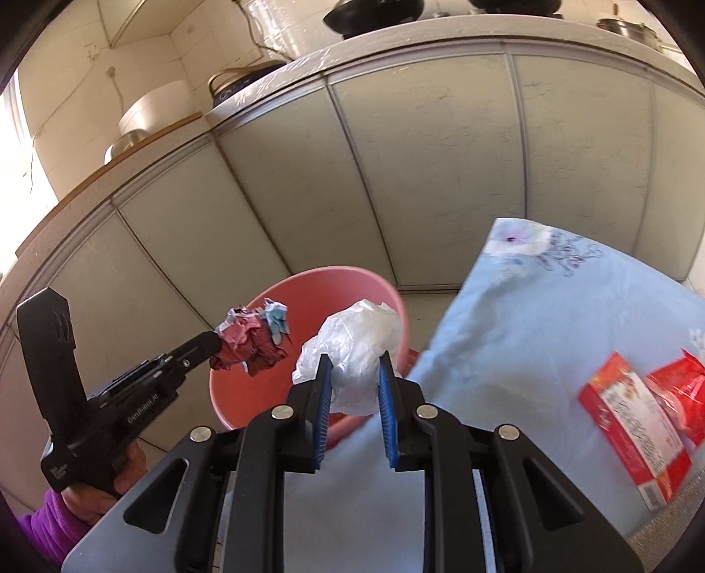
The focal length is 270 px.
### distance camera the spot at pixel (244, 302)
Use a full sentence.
The z-distance from the camera to the spot at pixel (244, 302) is 30.5in.

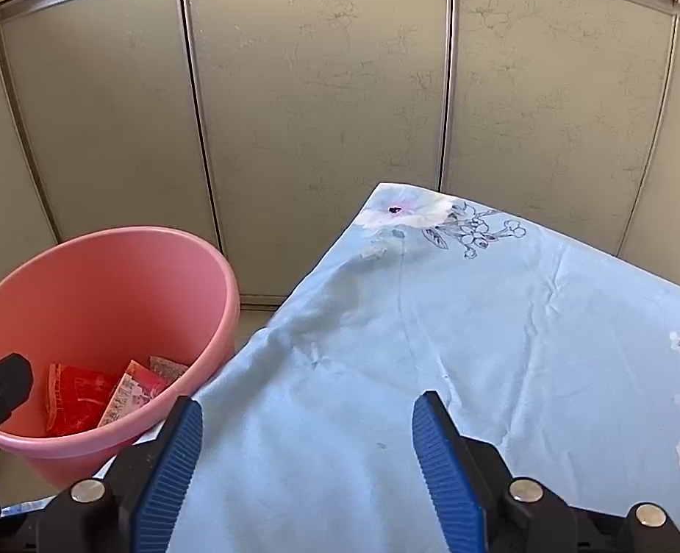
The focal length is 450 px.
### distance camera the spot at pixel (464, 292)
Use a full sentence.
The z-distance from the camera to the spot at pixel (464, 292) is 12.3in.

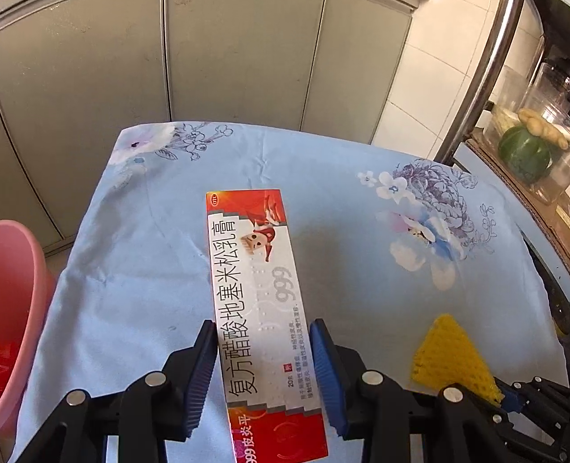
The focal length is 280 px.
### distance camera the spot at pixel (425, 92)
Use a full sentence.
The z-distance from the camera to the spot at pixel (425, 92) is 30.6in.

